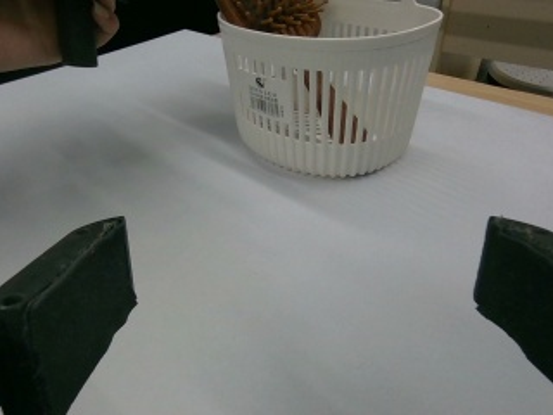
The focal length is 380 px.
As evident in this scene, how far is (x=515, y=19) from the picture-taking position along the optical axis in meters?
1.181

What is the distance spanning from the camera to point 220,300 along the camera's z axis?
0.201m

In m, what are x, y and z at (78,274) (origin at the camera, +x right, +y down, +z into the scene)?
(-0.036, 0.012, 0.067)

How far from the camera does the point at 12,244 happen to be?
24.0 cm

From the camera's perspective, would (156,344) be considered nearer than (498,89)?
Yes

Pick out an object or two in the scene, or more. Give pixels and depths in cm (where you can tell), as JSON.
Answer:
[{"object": "basket", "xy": [325, 111], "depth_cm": 24.5}, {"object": "bristles", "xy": [275, 14]}]

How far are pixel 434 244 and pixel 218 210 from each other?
0.460 feet

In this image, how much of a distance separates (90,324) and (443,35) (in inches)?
61.37

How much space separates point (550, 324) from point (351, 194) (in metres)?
0.197

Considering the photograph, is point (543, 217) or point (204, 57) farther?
point (204, 57)

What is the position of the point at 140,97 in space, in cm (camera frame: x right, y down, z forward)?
(-15.3, -12.4, 41.9)

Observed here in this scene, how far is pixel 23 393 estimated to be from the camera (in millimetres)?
58

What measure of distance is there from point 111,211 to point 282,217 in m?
0.121

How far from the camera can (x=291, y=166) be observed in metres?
0.283

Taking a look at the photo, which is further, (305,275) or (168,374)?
(305,275)

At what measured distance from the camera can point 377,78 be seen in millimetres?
232

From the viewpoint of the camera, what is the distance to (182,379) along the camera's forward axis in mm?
168

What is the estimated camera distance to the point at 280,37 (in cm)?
22.0
